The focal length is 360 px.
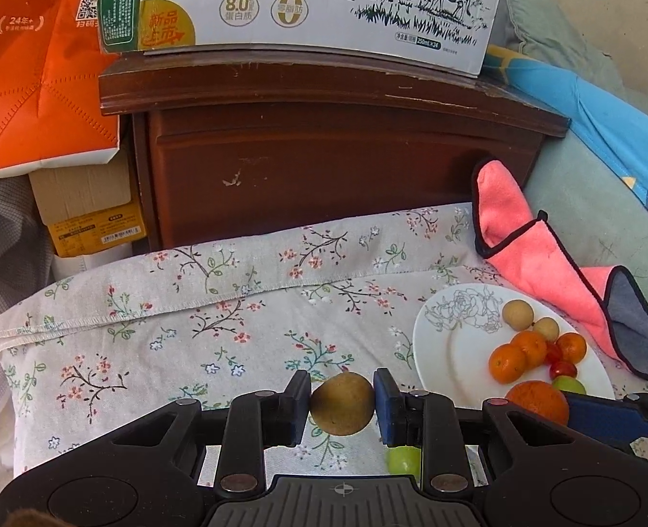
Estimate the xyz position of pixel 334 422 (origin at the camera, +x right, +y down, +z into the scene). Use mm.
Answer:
(4, 63, 133)

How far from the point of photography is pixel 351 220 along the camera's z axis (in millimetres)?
317

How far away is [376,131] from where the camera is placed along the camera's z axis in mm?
290

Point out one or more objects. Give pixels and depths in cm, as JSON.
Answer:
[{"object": "flowered cloth", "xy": [200, 325], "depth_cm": 25.7}, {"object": "brownish-yellow fruit", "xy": [341, 410], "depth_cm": 13.3}]

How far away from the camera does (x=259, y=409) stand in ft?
0.303

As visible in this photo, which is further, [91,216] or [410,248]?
[91,216]

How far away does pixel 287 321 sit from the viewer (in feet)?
0.889

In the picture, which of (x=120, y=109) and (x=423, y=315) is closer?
(x=120, y=109)

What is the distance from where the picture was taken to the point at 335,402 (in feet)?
0.439

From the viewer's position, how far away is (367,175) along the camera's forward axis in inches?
12.50

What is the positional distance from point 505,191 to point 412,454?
0.293m

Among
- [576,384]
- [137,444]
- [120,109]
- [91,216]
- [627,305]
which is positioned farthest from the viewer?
[91,216]

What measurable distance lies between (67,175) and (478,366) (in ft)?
1.430

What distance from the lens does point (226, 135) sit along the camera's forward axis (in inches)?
9.72

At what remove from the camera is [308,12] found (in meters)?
0.244

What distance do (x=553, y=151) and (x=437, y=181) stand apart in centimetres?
19.5

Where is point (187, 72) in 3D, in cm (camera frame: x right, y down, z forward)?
(-8.6, -12.1, 19.2)

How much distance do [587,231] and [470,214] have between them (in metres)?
0.160
